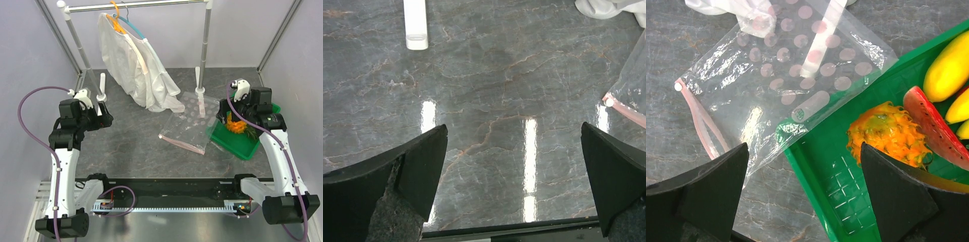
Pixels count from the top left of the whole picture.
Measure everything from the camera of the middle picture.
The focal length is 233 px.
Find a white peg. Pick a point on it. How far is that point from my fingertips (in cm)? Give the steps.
Where the fingertips would meet: at (513, 130), depth ~ 14.9 cm
White peg: at (413, 2), depth ~ 33.3 cm
Ahead = object depth - fingertip depth = 33.3 - 14.9 = 18.4 cm
Right of the fingertips ~ -14.6 cm
Down from the fingertips ~ -16.1 cm
Total distance = sqrt(ahead**2 + right**2 + down**2) = sqrt(18.4**2 + (-14.6)**2 + (-16.1)**2) = 28.5 cm
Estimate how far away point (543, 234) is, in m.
0.398
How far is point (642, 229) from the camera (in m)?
0.077
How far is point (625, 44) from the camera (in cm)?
44.3
